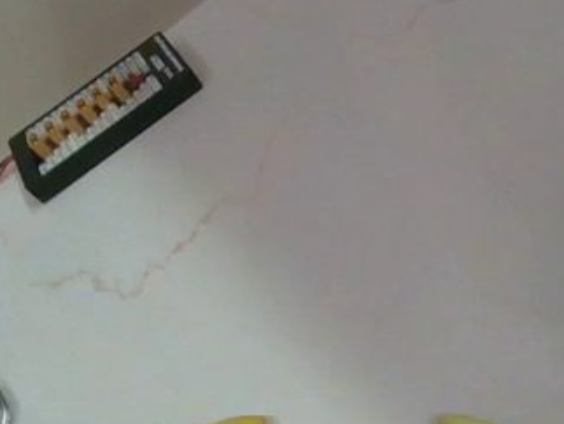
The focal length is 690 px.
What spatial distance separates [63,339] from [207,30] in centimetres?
25.9

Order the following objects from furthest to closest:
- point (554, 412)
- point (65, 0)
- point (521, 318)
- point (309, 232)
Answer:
point (65, 0)
point (309, 232)
point (521, 318)
point (554, 412)

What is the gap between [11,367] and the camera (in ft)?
1.409

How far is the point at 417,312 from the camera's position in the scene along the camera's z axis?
0.338m

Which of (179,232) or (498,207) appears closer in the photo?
(498,207)

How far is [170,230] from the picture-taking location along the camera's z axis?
0.439 m

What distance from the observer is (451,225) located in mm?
357

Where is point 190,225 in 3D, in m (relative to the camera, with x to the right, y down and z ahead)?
(-0.056, 0.008, 0.436)

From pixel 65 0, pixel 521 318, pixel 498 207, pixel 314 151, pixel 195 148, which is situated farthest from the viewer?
pixel 65 0

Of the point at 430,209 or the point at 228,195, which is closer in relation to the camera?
the point at 430,209

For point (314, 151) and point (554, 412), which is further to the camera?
point (314, 151)

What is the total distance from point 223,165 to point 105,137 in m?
0.099

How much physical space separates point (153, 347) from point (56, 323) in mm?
78

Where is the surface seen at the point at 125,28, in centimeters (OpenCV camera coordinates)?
(-13.7, -16.1, 61.8)

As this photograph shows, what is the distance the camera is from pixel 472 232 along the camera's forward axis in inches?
13.75

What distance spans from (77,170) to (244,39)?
0.506 feet

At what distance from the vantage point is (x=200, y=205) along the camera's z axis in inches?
17.37

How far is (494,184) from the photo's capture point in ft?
1.178

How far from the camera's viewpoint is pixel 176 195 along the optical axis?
1.494ft

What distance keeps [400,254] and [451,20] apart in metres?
0.177

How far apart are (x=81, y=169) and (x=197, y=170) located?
0.095 meters

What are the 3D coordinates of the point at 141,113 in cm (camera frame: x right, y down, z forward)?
(-9.9, -7.0, 49.8)

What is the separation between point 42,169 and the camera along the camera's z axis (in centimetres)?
49.7
